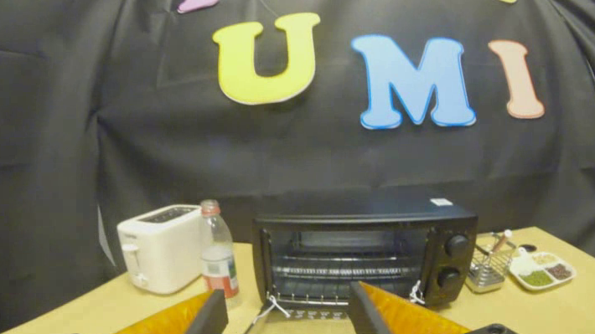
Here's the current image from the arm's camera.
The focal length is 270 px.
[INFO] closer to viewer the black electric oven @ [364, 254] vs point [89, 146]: black electric oven @ [364, 254]
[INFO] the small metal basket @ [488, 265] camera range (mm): 411
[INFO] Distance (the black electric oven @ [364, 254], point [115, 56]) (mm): 1195
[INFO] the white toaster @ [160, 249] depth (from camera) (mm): 465
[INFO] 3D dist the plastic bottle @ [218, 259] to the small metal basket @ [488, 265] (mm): 536
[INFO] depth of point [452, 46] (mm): 686
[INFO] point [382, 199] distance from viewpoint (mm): 507
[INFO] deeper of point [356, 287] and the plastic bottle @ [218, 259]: plastic bottle @ [218, 259]
